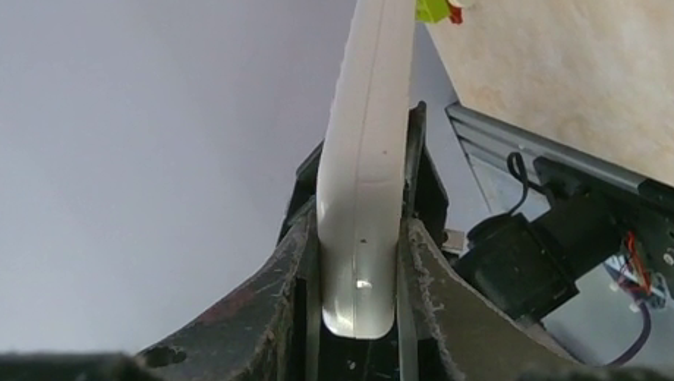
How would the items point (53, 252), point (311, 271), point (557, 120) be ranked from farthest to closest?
point (53, 252)
point (557, 120)
point (311, 271)

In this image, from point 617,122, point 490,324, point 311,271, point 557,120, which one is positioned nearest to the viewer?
point 490,324

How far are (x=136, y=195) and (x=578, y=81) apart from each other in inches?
19.90

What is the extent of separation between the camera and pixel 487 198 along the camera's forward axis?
867mm

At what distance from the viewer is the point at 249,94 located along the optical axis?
74.8 centimetres

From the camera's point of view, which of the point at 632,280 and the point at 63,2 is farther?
the point at 63,2

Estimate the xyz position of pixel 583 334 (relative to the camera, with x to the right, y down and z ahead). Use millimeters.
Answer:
(309, 179, 787)

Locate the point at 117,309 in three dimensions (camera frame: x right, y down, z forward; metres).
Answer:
(-0.258, 0.140, 0.784)

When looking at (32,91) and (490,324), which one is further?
(32,91)

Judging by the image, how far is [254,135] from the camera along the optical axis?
764mm

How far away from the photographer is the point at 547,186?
24.45 inches

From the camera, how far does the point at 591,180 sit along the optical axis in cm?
53.7

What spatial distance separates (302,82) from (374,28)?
2.024ft

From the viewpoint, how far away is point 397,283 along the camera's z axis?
13.3cm

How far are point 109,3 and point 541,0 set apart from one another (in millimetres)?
458

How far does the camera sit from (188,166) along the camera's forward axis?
754mm

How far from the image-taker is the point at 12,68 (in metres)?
0.677

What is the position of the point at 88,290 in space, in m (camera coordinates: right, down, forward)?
(-0.287, 0.115, 0.769)

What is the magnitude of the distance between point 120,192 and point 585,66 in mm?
527

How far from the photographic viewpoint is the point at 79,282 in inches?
30.04

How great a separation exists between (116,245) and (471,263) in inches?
17.36

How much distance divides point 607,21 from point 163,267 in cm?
57.9

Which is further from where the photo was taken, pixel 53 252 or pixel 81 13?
pixel 53 252
